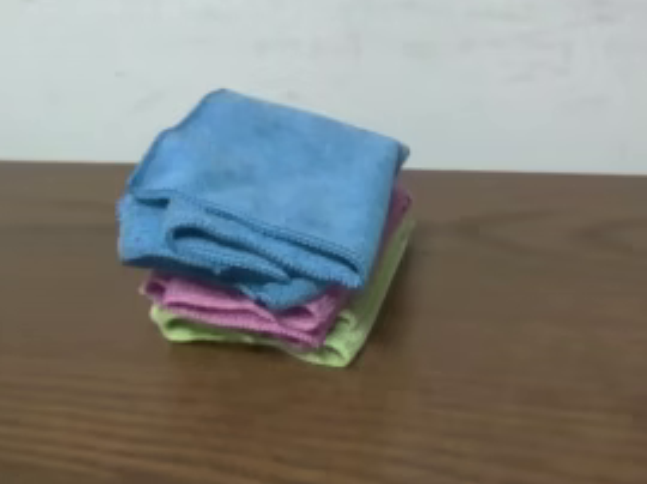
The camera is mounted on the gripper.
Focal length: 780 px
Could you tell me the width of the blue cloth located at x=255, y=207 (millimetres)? Looks like 127 mm.
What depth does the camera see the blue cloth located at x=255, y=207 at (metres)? Depth: 0.375 m.
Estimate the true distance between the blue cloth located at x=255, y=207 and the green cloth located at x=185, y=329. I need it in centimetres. Best guess: 9.0 cm.
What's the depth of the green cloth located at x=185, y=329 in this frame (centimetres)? Its depth is about 42.6 cm.
